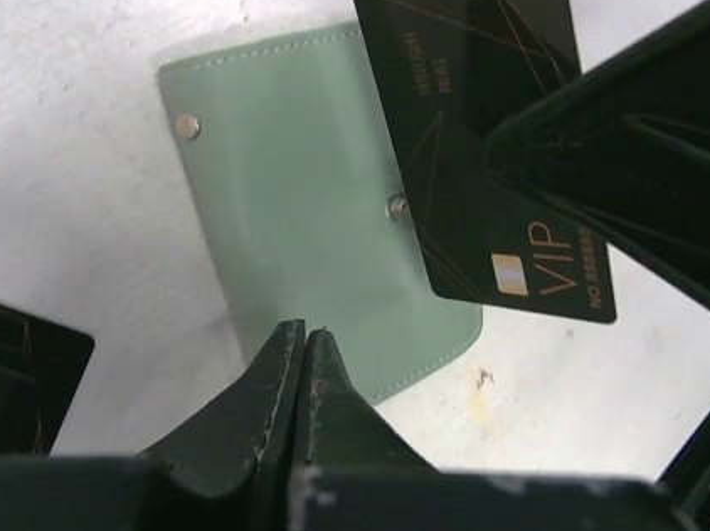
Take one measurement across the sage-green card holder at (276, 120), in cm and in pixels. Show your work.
True size ≈ 10.9 cm
Edges: (237, 47), (389, 393)
Size in the image = √((389 − 237)² + (393 − 47)²) = 378 px
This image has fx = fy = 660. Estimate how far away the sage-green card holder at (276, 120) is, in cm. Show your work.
Depth = focal length × true size ÷ size in the image = 660 × 10.9 ÷ 378 = 19.0 cm
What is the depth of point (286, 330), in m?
0.142
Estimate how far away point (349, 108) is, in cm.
18.5
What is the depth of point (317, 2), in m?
0.188
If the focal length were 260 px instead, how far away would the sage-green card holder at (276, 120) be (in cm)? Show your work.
Depth = focal length × true size ÷ size in the image = 260 × 10.9 ÷ 378 = 7.5 cm
